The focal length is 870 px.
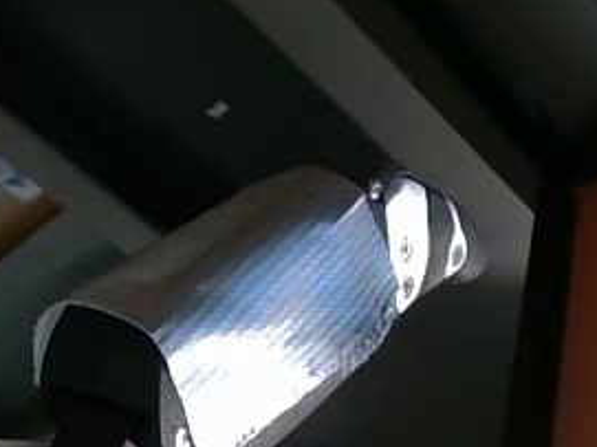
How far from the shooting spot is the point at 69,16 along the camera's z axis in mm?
2740

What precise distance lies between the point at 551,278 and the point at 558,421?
0.160 metres

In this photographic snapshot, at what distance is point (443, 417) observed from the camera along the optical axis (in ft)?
11.609

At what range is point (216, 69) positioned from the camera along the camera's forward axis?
2.697 metres

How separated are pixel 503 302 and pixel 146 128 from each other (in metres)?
1.346

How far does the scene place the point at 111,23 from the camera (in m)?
2.702

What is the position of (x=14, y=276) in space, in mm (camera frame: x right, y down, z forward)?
(-1401, 266, 4292)

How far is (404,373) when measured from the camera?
341.9cm

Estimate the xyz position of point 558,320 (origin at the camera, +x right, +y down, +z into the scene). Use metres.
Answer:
(0.238, 0.089, 0.787)

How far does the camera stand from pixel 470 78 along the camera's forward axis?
873mm

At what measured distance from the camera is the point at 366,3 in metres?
2.444

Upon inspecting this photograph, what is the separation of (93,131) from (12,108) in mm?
292

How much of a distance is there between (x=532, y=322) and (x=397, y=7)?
31.9 centimetres

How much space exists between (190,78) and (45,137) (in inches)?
25.65

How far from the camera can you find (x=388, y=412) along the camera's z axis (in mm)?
3637

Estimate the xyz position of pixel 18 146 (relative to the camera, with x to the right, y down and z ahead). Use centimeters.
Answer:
(-98.4, -26.5, 311.8)

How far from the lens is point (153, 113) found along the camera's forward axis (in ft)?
9.607

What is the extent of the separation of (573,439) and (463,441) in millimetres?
3056
